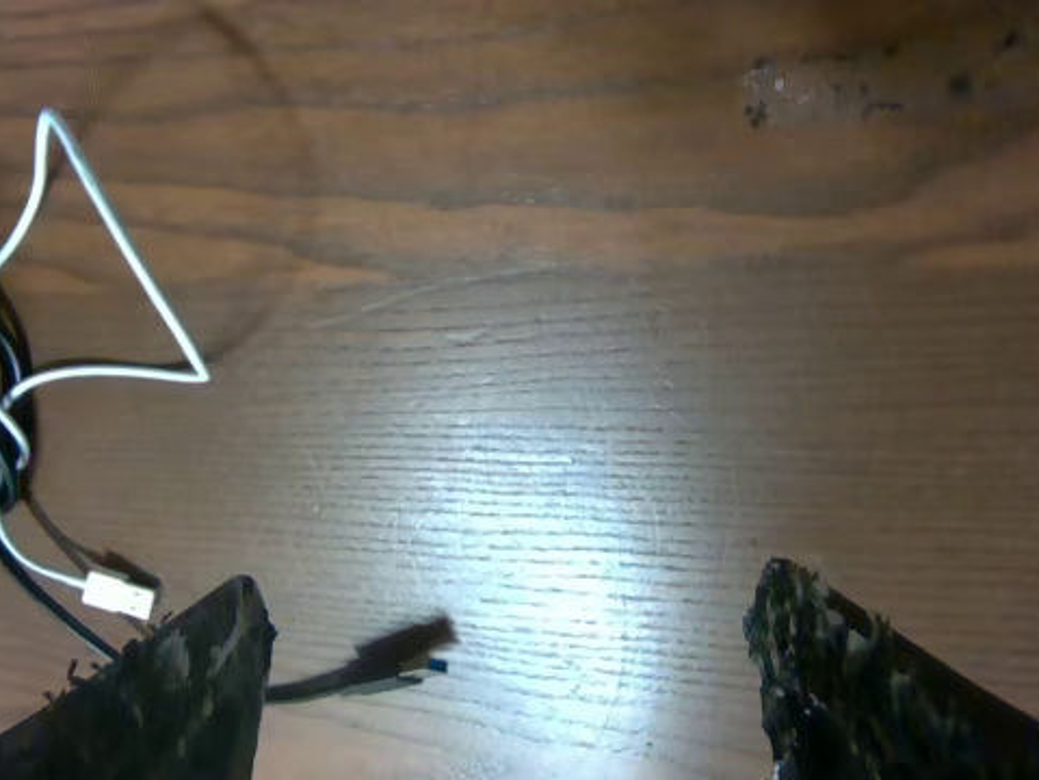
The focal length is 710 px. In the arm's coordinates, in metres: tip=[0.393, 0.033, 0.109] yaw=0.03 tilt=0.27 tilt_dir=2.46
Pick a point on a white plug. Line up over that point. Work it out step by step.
White plug: pixel (107, 594)
Spot straight below the gripper: (580, 405)
Offset right in the image: about -0.185 m
Offset up in the image: about -0.091 m
Image right, in the arm's axes = (cos(yaw), sin(yaw)) = (cos(0.03), sin(0.03)) = (1.000, 0.030)
Image up, in the arm's axes = (-sin(yaw), cos(yaw)) = (-0.030, 1.000)
Move = offset right * image right + offset up * image up = -0.185 * (1.000, 0.030) + (-0.091) * (-0.030, 1.000) = (-0.182, -0.097) m
New position = tip + move = (0.393, 0.033) + (-0.182, -0.097) = (0.211, -0.064) m
Distance to move = sqrt((-0.182)^2 + (-0.097)^2) = 0.206 m
Lined up already (within 0.02 m)? 0.206 >= 0.02, so no
